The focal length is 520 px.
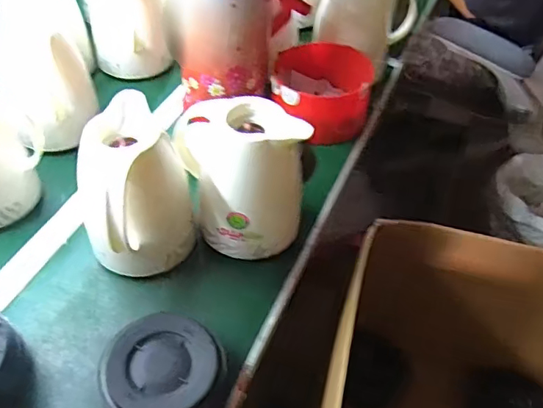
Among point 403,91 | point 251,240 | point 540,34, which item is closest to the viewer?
point 251,240

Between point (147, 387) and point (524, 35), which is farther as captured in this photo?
point (524, 35)

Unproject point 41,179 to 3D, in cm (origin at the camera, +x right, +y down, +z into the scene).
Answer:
(-33.8, -3.7, 76.1)

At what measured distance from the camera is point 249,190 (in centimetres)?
65.0

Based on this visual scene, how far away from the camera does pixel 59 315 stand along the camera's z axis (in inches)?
25.05

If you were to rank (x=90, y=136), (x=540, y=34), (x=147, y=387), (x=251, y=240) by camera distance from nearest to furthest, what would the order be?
(x=147, y=387)
(x=90, y=136)
(x=251, y=240)
(x=540, y=34)

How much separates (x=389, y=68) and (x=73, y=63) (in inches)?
23.96

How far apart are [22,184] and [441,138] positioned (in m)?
1.143

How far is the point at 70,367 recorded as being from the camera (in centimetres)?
59.6

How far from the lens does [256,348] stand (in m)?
0.633

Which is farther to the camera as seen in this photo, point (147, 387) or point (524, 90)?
point (524, 90)

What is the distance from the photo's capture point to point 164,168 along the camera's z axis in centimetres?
62.5

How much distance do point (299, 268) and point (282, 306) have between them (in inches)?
2.62

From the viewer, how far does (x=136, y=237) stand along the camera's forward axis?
61.9 centimetres

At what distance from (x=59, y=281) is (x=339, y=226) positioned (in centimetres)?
92.2

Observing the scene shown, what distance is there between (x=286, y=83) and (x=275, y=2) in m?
0.132

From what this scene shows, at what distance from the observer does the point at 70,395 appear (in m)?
0.573

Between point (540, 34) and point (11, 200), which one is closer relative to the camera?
point (11, 200)

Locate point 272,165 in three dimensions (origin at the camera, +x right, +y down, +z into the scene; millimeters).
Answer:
(2, -46, 639)

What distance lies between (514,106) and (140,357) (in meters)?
1.101

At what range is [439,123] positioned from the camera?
1.478m

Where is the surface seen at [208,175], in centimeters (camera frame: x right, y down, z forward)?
(-8.0, -3.6, 66.0)

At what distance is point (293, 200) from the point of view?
708 millimetres
